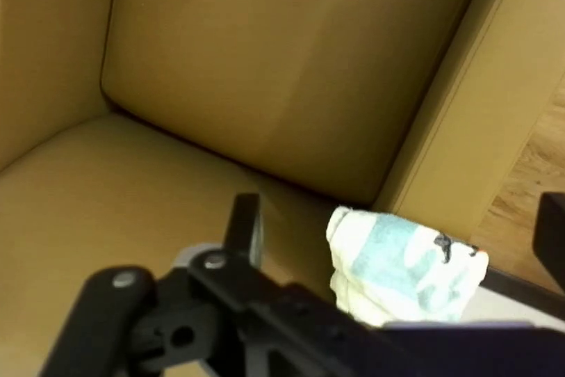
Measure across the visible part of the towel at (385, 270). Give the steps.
True size: about 17.1 cm
Edge pixels: (330, 251), (467, 300)
Apparent size = sqrt((467 - 330)^2 + (300 - 251)^2) = 145 px
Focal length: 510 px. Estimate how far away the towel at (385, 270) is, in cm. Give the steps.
Depth = focal length * true size / apparent size = 510 * 17.1 / 145 = 60.1 cm
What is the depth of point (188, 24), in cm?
81.7
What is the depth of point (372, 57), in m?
0.766
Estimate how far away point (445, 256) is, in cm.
59.0
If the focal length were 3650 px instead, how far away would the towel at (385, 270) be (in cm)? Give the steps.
Depth = focal length * true size / apparent size = 3650 * 17.1 / 145 = 430.4 cm
